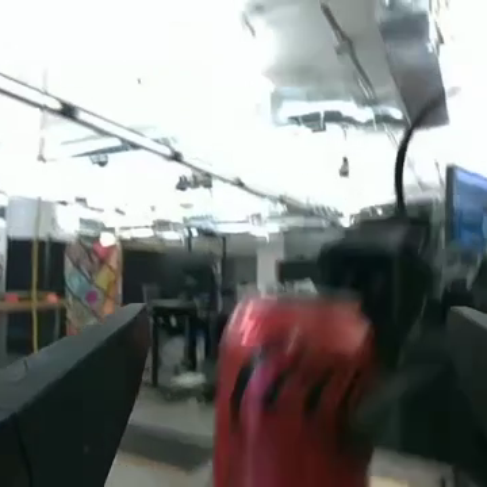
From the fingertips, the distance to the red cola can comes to 2 in.
